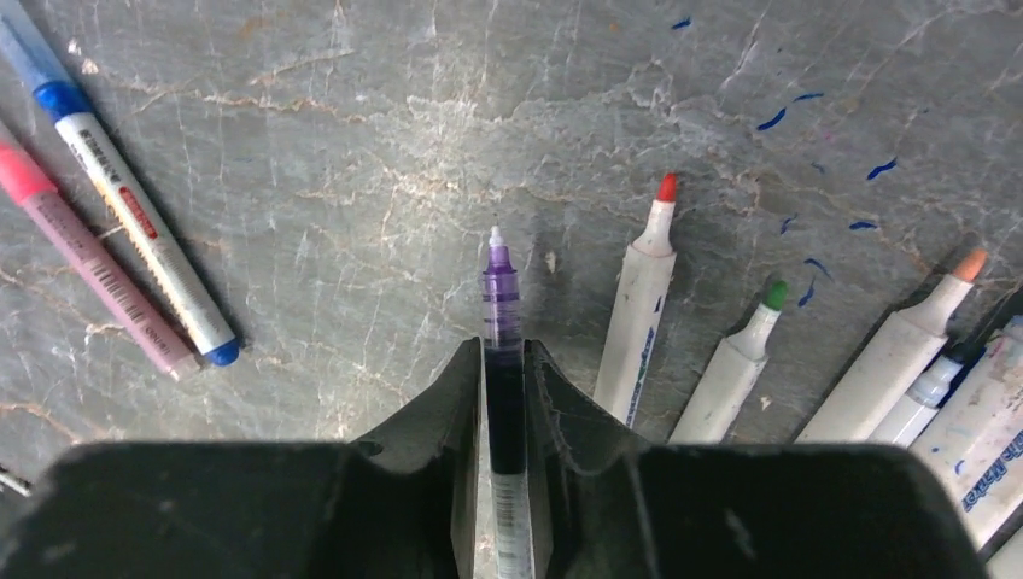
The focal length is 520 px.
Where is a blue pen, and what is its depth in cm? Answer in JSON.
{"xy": [58, 95], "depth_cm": 16.3}
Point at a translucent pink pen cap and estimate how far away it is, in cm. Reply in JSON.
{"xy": [27, 181], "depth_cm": 17.8}
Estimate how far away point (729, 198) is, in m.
0.132
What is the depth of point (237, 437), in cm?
20.4
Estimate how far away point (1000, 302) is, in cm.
12.5
